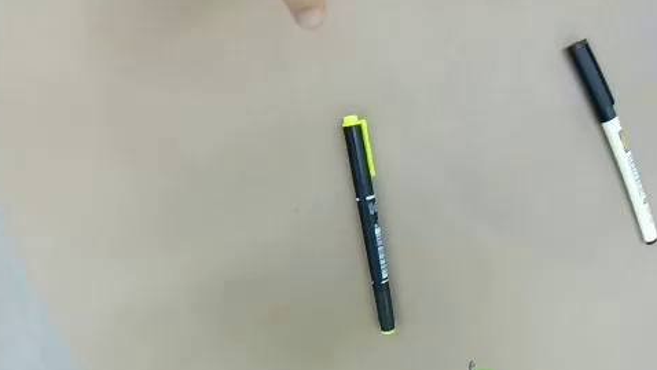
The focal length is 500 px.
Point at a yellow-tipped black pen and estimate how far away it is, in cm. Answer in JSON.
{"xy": [371, 223], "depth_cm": 28.5}
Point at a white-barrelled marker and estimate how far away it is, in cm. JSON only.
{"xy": [619, 147], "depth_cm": 25.3}
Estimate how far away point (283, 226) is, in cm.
30.3
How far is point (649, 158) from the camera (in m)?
0.258
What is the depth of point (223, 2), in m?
0.276
